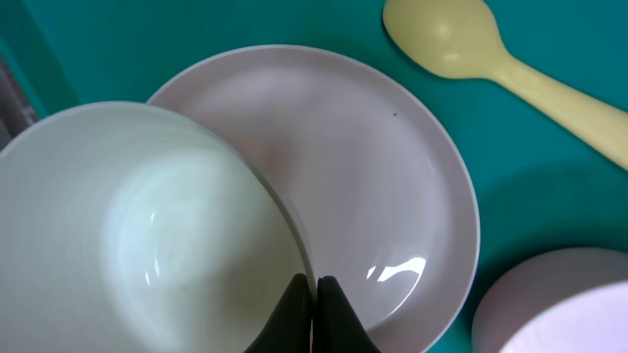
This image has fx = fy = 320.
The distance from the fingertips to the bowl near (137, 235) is 3.1 inches.
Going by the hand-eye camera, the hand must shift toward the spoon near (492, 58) up.
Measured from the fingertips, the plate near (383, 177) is 3.3 inches away.
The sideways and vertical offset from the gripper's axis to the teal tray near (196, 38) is 2.3 inches to the left and 2.6 inches up.
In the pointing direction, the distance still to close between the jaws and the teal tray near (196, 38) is 4.1 inches.
